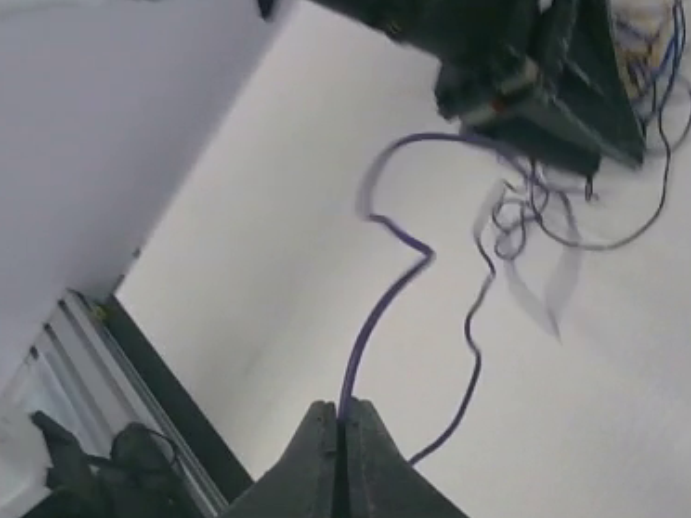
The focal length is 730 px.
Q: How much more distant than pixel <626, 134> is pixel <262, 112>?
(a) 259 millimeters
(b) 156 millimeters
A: (a)
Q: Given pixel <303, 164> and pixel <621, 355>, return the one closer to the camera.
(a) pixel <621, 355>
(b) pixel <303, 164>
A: (a)
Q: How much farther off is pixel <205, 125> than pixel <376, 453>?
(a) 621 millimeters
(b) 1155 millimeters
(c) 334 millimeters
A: (a)
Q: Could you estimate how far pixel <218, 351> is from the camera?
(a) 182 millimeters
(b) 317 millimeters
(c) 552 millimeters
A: (c)
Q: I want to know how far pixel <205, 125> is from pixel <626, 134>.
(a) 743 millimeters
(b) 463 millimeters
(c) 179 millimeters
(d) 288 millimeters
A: (b)
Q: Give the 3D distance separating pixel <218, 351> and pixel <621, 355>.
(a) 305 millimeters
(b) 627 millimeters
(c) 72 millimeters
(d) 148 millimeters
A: (a)
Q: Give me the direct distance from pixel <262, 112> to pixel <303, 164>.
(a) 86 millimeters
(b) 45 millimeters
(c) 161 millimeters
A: (a)
